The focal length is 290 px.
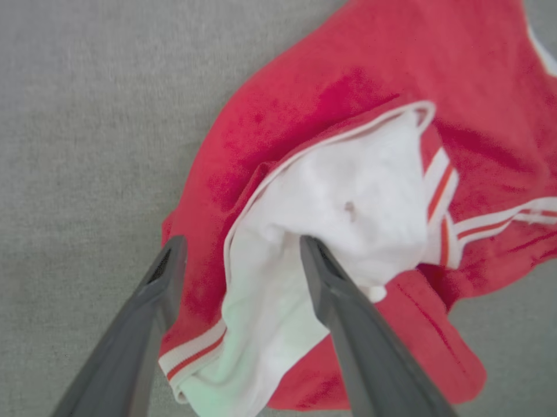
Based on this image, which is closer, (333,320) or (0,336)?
(333,320)

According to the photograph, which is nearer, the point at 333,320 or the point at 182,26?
the point at 333,320

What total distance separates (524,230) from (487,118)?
0.073m

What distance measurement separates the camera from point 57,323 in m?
0.141

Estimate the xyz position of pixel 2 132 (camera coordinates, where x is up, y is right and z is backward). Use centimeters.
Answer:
(4.4, -16.1, -14.3)

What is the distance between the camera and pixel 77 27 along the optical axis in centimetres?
16.0

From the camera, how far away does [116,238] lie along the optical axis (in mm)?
150

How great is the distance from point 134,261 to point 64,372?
0.071 meters

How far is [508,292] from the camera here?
0.670ft

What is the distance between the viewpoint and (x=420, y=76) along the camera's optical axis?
0.494ft

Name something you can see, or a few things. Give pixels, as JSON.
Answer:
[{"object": "red cloth", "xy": [339, 116]}]

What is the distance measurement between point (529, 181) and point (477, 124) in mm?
48

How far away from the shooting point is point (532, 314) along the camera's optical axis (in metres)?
0.209

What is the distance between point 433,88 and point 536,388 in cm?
22.2

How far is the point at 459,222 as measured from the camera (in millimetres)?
170

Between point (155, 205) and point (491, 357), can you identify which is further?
point (491, 357)

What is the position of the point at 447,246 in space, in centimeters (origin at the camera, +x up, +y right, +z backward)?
(-1.8, 8.0, -14.4)

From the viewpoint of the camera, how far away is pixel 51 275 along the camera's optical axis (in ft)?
0.464
